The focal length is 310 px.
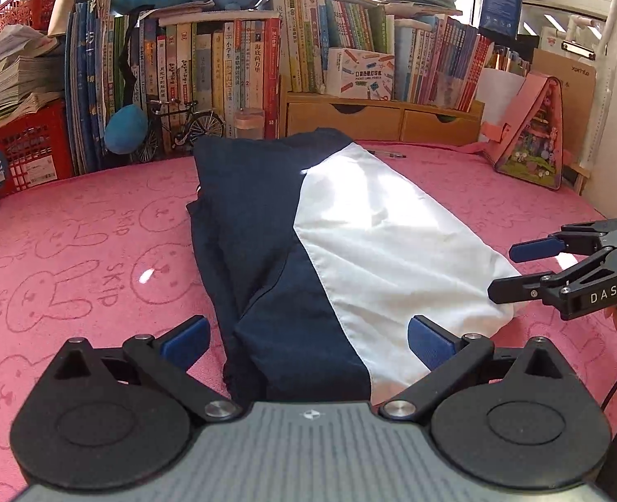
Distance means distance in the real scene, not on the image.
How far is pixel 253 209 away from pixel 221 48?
0.391 metres

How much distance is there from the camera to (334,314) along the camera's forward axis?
6.04 inches

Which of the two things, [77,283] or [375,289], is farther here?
[77,283]

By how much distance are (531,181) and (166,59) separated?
74.1 centimetres

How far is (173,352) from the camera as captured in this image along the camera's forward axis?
0.331 ft

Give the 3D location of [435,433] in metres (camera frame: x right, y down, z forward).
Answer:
(0.025, 0.036, 0.049)

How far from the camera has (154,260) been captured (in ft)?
0.805

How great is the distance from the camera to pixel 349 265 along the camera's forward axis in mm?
183

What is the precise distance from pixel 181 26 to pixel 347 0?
321 mm

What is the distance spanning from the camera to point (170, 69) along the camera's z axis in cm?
40.2

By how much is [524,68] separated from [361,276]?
2.574 ft

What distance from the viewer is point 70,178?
0.376 metres

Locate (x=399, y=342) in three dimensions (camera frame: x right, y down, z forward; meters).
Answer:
(0.050, 0.050, 0.159)

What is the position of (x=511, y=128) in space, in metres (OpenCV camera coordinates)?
(0.424, -0.254, 0.501)

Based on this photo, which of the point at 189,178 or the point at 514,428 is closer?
the point at 514,428

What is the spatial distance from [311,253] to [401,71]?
1.810 feet

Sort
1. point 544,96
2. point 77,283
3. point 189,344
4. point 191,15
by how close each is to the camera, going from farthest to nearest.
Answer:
point 544,96 → point 191,15 → point 77,283 → point 189,344

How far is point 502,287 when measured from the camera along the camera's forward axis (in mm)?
182

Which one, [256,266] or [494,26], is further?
[494,26]

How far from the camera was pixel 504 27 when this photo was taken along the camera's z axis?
1.586 feet

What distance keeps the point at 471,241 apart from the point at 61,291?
35.1 cm

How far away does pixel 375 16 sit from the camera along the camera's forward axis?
48.7cm

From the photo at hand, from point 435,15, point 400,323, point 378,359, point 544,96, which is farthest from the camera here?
point 435,15
